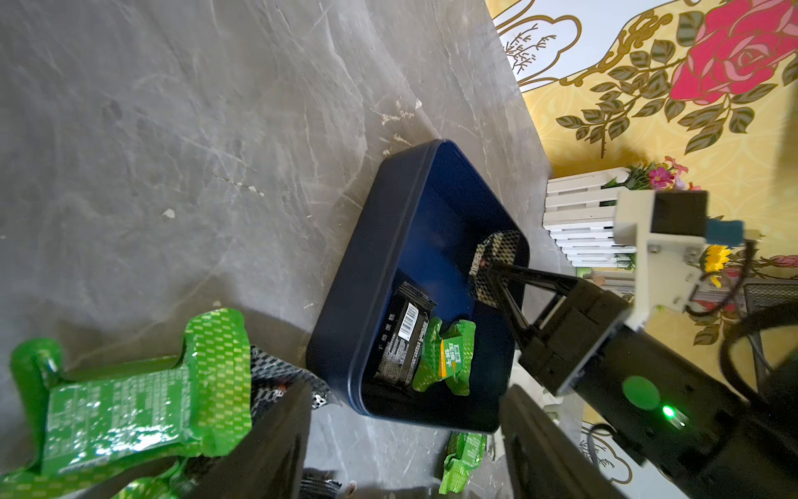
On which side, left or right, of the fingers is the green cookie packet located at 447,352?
right
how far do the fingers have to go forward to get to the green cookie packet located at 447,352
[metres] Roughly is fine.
0.13
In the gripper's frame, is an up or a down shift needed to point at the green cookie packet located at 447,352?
down
